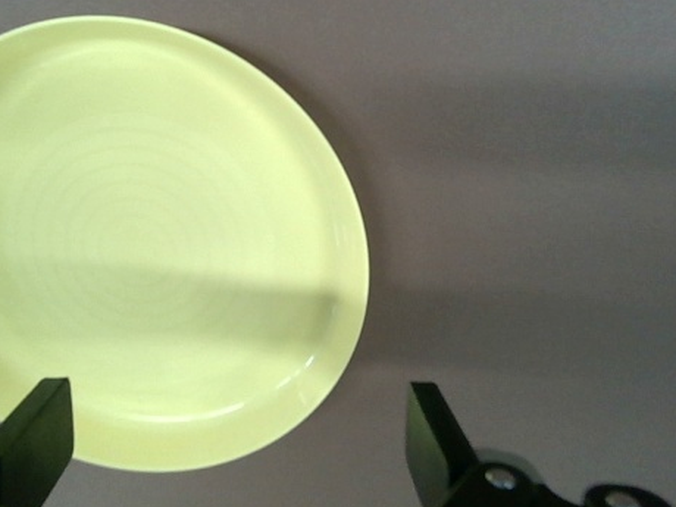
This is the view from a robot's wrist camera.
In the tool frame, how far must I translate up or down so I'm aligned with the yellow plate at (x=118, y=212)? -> Up 4.3 cm.
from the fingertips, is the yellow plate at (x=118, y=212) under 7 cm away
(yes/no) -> No.
